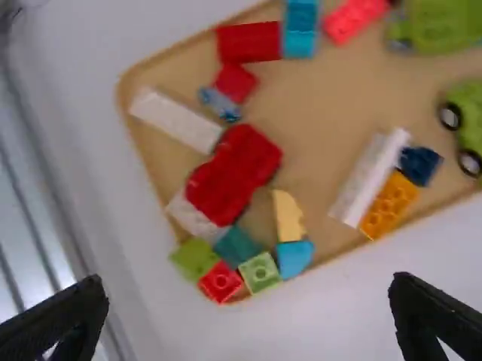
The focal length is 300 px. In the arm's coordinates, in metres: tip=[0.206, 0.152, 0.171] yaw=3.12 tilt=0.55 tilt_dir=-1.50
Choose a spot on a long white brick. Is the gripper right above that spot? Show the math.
Long white brick: pixel (370, 178)
Spot straight below the gripper: (259, 236)
Error right in the image: about 0.098 m
Error up in the image: about 0.053 m
Image right, in the arm's axes = (cos(yaw), sin(yaw)) = (cos(3.12), sin(3.12)) = (-1.000, 0.022)
Image up, in the arm's axes = (-sin(yaw), cos(yaw)) = (-0.022, -1.000)
Move = error right * image right + error up * image up = 0.098 * (-1.000, 0.022) + 0.053 * (-0.022, -1.000) = (-0.099, -0.051) m
Goal = tip + move = (0.206, 0.152) + (-0.099, -0.051) = (0.107, 0.101) m
Distance to move = sqrt((-0.099)^2 + (-0.051)^2) = 0.111 m
Lined up (within 0.02 m)? 0.111 >= 0.02, so no
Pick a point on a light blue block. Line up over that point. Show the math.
Light blue block: pixel (295, 258)
Spot straight below the gripper: (259, 236)
Error right in the image: about 0.033 m
Error up in the image: about -0.017 m
Image right, in the arm's axes = (cos(yaw), sin(yaw)) = (cos(3.12), sin(3.12)) = (-1.000, 0.022)
Image up, in the arm's axes = (-sin(yaw), cos(yaw)) = (-0.022, -1.000)
Move = error right * image right + error up * image up = 0.033 * (-1.000, 0.022) + (-0.017) * (-0.022, -1.000) = (-0.033, 0.018) m
Goal = tip + move = (0.206, 0.152) + (-0.033, 0.018) = (0.173, 0.170) m
Distance to move = sqrt((-0.033)^2 + 0.018^2) = 0.038 m
Lined up already (within 0.02 m)? 0.038 >= 0.02, so no
